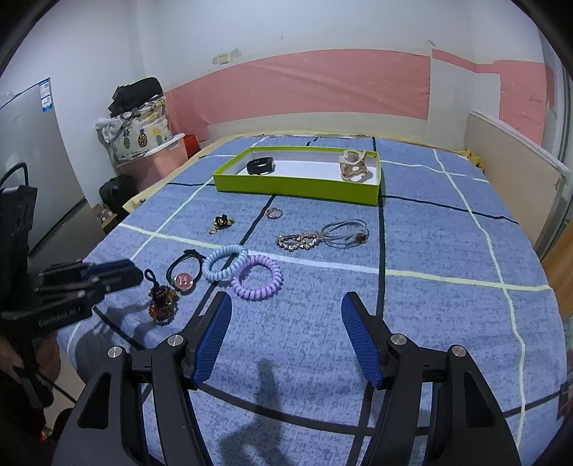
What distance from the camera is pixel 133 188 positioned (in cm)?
131.0

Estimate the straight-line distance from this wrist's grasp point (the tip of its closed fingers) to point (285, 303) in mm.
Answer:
69

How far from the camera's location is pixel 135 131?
1054 mm

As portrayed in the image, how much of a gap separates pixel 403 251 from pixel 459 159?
0.446 meters

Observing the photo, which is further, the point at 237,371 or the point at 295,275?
the point at 295,275

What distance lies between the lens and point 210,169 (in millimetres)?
479

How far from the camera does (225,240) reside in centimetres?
27.3

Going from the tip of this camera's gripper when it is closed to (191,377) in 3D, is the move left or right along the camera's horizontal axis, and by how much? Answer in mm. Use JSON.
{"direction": "left", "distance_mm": 33}

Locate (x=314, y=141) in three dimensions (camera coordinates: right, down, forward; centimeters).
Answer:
(7.4, -25.5, 52.5)

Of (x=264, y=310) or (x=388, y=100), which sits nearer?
(x=264, y=310)

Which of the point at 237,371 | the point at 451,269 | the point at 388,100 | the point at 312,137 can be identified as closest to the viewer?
the point at 237,371

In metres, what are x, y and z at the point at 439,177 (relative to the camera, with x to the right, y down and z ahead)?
(0.314, -0.130, 0.357)

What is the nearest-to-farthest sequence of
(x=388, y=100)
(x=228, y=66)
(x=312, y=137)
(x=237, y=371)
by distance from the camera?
1. (x=237, y=371)
2. (x=312, y=137)
3. (x=388, y=100)
4. (x=228, y=66)

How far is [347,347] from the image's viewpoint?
6.15 inches

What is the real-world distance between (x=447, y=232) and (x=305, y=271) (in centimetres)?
20.3

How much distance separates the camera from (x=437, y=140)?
1.113 metres

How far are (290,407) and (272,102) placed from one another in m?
1.703

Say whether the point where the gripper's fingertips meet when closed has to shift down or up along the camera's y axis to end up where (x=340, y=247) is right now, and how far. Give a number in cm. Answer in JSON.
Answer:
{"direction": "up", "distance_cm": 3.0}

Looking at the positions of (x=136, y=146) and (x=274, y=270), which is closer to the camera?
(x=274, y=270)

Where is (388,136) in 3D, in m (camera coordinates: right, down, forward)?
(0.706, -0.717, 1.272)

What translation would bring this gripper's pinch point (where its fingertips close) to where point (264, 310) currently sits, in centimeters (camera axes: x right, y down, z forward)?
(-2.0, 2.6, 6.1)

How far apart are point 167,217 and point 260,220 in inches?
6.84

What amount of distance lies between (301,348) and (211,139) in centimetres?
199.8

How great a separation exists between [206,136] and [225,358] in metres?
2.018

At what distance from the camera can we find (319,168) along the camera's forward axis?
0.405m

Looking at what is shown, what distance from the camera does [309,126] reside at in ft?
4.714

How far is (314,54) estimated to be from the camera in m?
1.054
